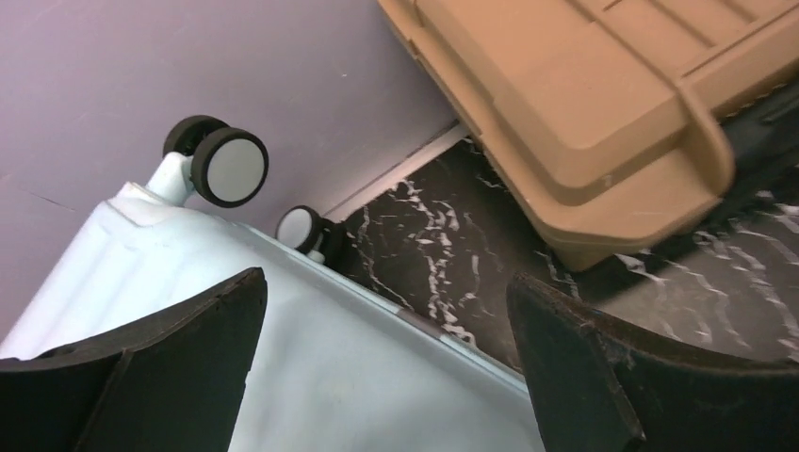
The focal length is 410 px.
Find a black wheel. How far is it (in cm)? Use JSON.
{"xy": [195, 127], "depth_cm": 27.7}
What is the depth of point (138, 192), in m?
0.246
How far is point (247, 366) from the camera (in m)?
0.132
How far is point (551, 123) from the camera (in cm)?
17.2
